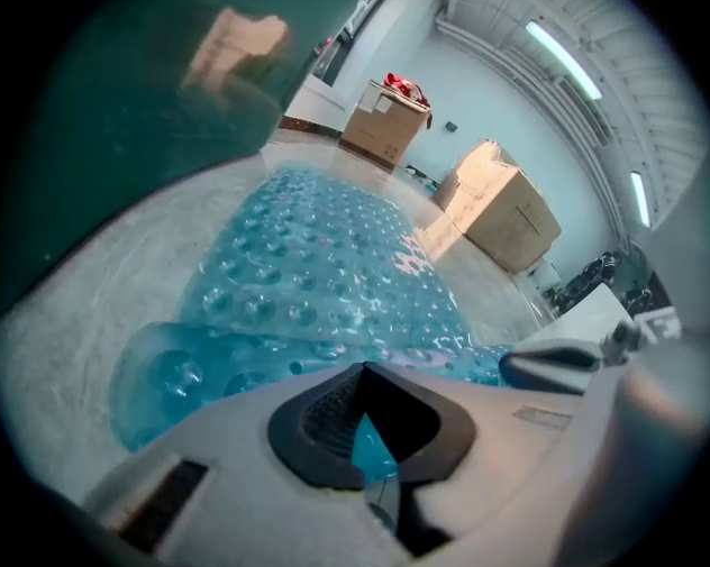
<question>Which of the spot at pixel <399, 140> and the spot at pixel <465, 254> is the camera farther from? Answer in a sentence.</question>
<answer>The spot at pixel <399, 140> sits farther back.</answer>
<question>What's the depth to the spot at pixel <220, 279>? Report lengths in millimetres. Tell me briefly.</question>
<answer>Roughly 147 millimeters.</answer>
<question>Let me know whether the spot at pixel <416, 267> is farther from the camera than 400 millimeters. Reply YES or NO.</question>
<answer>NO</answer>
<question>What depth would a depth sensor at the camera report for the spot at pixel <308, 364>? Report lengths in millimetres. Answer in a sentence.</question>
<answer>It's roughly 138 millimeters from the lens.</answer>
